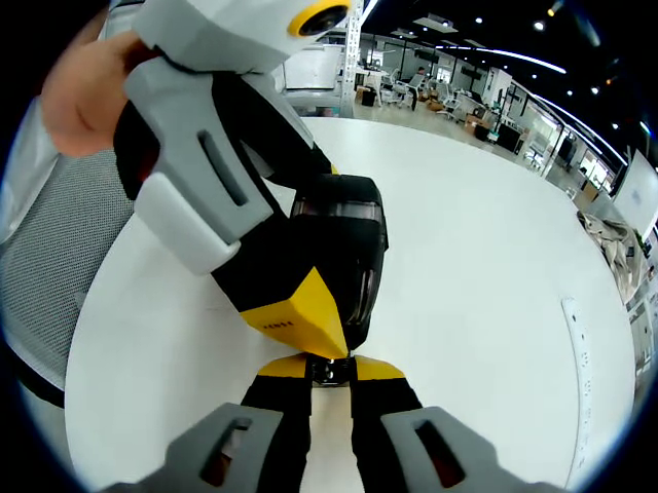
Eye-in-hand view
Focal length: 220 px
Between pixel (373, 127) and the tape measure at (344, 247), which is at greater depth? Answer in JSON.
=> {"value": "pixel (373, 127)"}
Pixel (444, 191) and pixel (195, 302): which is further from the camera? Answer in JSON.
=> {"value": "pixel (444, 191)"}
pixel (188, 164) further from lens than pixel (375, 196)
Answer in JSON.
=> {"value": false}
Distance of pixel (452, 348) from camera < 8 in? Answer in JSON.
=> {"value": true}
